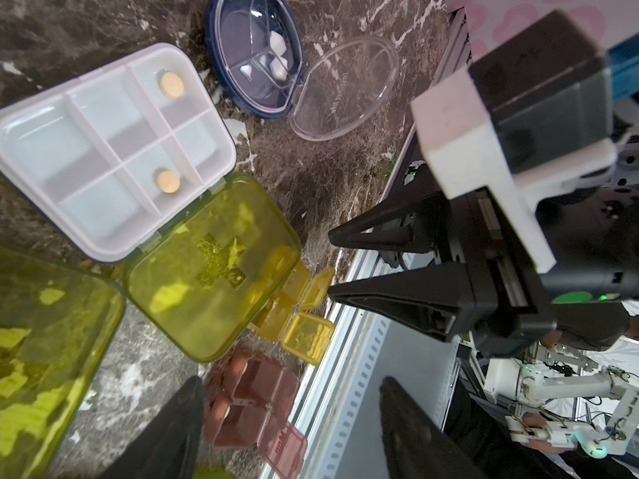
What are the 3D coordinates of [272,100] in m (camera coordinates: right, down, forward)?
(-0.033, -0.088, 0.179)

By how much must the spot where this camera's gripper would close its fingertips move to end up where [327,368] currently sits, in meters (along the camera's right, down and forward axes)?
(0.017, 0.077, 0.191)

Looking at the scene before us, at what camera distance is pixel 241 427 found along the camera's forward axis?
17.8cm

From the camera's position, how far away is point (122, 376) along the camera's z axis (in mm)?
137

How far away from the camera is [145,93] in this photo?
4.53 inches

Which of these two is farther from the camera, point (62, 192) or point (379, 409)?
point (379, 409)

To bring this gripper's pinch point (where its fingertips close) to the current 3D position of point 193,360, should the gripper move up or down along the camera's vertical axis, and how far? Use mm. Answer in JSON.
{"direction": "down", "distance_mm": 20}

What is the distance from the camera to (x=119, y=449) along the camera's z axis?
0.139m

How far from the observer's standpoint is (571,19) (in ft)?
0.264

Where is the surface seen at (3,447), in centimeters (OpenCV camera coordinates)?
(-13.8, 8.5, 10.2)

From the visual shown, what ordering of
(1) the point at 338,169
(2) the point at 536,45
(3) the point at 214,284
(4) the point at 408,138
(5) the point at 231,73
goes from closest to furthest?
(2) the point at 536,45 → (5) the point at 231,73 → (3) the point at 214,284 → (1) the point at 338,169 → (4) the point at 408,138

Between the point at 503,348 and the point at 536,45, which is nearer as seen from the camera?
the point at 536,45

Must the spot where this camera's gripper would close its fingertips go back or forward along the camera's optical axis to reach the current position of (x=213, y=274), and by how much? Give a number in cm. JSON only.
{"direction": "forward", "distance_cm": 7.7}

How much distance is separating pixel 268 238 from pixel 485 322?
0.142 meters

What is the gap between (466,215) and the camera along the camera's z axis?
0.155 meters

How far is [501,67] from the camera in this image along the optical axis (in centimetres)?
8.7

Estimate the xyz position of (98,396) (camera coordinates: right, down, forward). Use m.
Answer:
(-0.116, 0.077, 0.129)

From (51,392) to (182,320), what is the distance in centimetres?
6.4

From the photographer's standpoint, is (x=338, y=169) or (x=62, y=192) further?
(x=338, y=169)

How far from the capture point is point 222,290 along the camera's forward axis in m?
0.177

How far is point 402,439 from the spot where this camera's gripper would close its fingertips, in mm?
37

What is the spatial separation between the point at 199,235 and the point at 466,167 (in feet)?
0.467

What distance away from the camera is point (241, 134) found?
17.8 centimetres

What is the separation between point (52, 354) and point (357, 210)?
0.260 meters

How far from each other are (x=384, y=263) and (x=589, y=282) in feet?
0.708

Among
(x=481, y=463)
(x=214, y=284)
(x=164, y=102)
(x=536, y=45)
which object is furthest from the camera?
(x=481, y=463)

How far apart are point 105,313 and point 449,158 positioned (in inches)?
6.56
